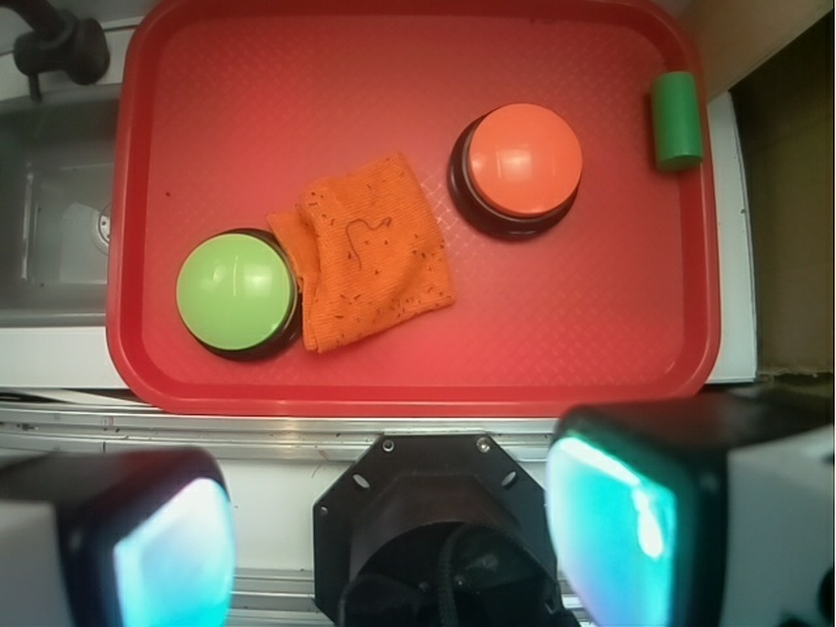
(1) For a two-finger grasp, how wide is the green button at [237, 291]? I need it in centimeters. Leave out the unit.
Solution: 7.0
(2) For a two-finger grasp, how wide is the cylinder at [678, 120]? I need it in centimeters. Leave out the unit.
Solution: 3.1
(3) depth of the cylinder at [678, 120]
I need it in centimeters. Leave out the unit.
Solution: 27.5
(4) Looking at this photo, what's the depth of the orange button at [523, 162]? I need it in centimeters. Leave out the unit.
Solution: 26.0
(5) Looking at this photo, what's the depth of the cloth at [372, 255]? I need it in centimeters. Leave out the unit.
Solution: 26.1
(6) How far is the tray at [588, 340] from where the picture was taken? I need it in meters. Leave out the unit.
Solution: 0.292
